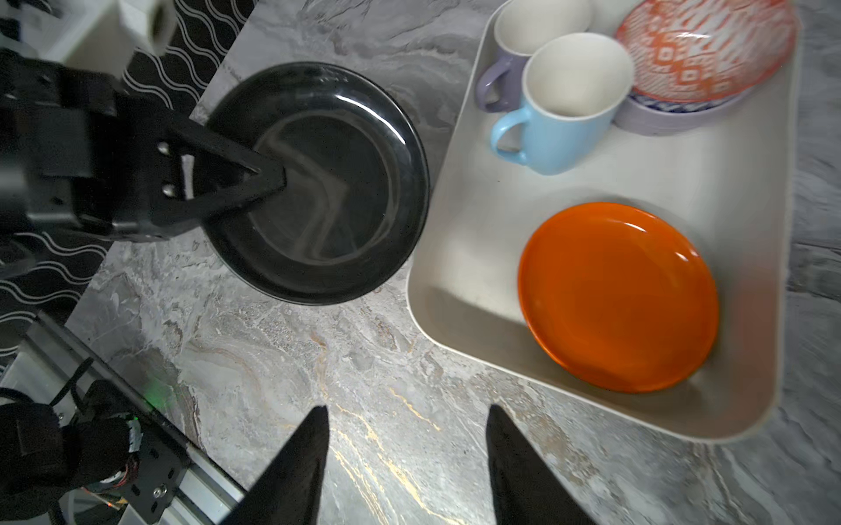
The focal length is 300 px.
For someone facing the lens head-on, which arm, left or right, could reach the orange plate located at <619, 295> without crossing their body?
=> left
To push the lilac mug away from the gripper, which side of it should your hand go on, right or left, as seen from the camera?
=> left
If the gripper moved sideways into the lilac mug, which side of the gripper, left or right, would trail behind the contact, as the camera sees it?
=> left
